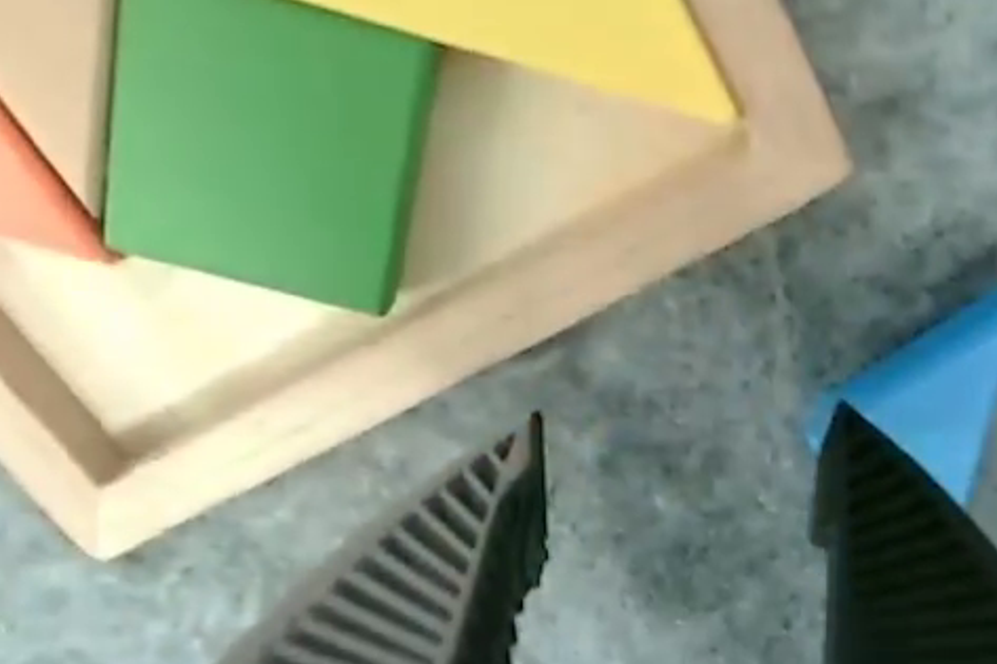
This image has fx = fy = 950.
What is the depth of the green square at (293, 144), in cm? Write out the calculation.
Real size: about 3.7 cm
Endpoints: (112, 100), (415, 174)
Size in the image = sqrt((415 - 112)^2 + (174 - 100)^2) = 312 px
Depth = focal length * real size / size in the image = 950 * 3.7 / 312 = 11.3 cm
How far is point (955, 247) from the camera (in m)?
0.132
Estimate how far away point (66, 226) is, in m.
0.122
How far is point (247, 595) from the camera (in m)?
0.157
